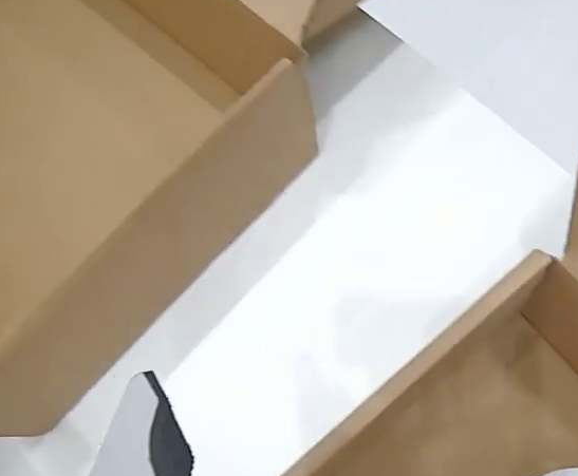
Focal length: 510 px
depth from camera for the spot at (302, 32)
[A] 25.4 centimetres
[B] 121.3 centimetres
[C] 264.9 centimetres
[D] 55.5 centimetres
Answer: [A] 25.4 centimetres
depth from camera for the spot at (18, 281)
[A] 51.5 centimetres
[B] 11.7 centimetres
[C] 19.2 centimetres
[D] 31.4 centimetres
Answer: [D] 31.4 centimetres
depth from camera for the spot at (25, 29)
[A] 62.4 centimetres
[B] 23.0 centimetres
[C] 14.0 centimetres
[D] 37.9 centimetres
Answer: [D] 37.9 centimetres
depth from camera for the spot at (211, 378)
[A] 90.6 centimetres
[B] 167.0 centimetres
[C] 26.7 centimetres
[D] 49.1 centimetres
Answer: [C] 26.7 centimetres
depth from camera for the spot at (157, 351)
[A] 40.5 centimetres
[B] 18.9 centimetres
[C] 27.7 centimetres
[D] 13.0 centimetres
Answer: [C] 27.7 centimetres
